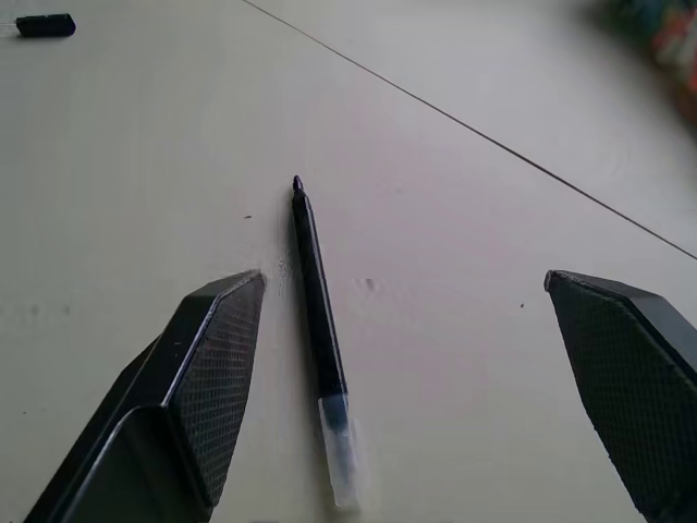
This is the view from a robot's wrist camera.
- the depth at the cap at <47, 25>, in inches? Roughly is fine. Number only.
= 10
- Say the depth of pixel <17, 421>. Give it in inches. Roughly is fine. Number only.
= 5
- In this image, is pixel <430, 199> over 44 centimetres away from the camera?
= no
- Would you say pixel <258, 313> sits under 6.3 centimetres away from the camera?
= no
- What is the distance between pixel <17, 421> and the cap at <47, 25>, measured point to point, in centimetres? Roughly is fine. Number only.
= 23
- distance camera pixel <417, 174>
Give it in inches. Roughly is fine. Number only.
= 8
